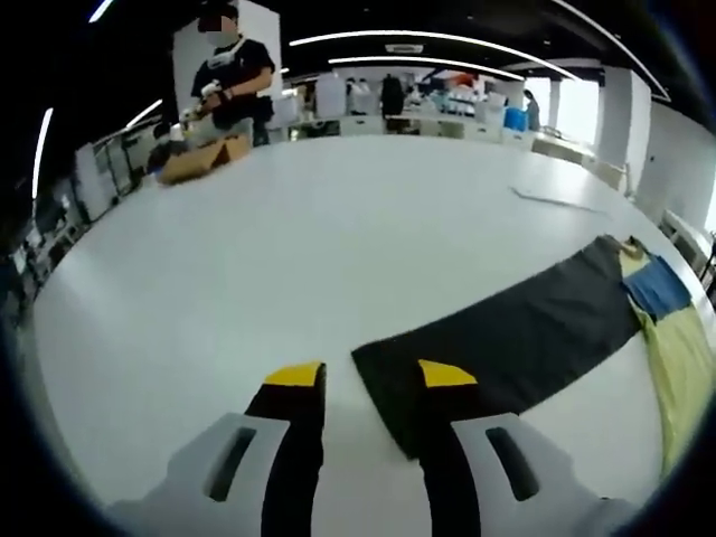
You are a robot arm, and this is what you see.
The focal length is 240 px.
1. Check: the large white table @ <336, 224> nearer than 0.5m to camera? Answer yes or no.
Yes.
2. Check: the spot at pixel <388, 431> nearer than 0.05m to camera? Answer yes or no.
No.
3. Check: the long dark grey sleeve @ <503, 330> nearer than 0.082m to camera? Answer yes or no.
No.
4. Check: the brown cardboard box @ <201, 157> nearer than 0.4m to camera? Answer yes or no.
No.
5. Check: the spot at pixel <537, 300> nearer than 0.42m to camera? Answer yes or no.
Yes.
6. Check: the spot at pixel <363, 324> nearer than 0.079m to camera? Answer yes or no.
No.
